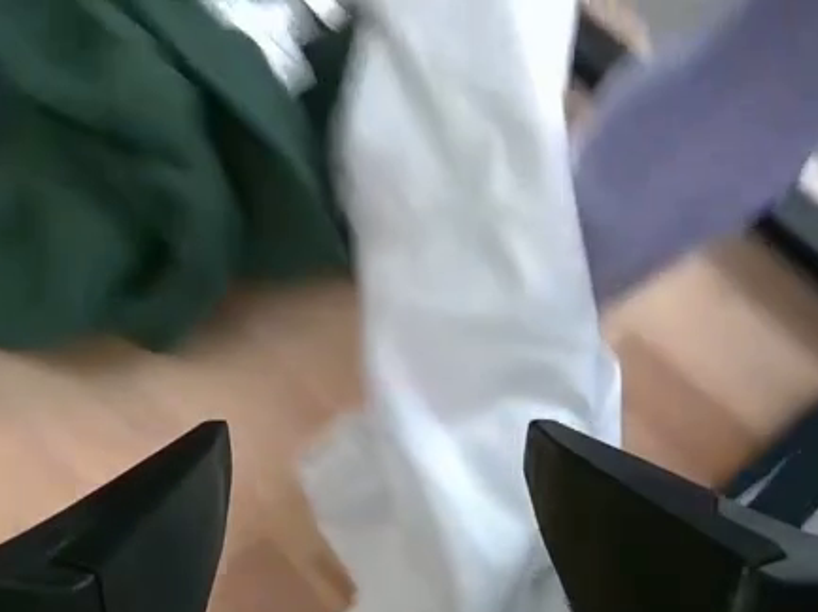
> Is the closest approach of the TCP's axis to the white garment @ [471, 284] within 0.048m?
yes
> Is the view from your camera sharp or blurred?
It is blurred, with soft edges across much of the scene.
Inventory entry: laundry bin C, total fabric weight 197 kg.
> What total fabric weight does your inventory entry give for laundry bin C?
The entry gives a total fabric weight of 197 kg.
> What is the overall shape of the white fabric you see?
A long, wrinkled strip
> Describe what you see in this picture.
A long piece of white fabric hangs between two black gripper fingers, with dark green and purple cloth nearby over a wood-toned surface.
